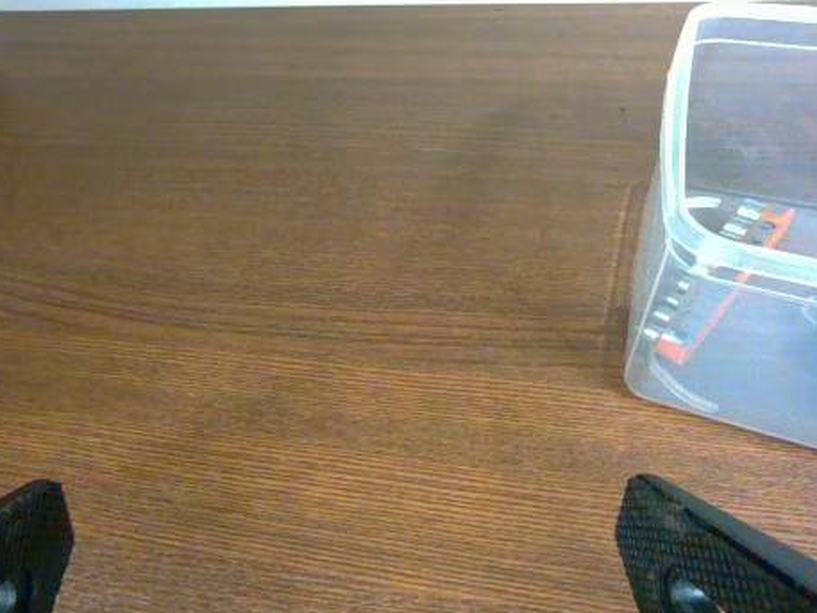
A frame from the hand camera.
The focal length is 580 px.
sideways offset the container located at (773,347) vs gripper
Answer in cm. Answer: right by 14.4
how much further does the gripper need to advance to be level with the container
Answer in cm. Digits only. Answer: 9.8
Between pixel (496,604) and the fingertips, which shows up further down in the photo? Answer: pixel (496,604)
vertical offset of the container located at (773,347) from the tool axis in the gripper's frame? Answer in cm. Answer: down by 2.7
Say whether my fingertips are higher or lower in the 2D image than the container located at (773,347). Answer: lower
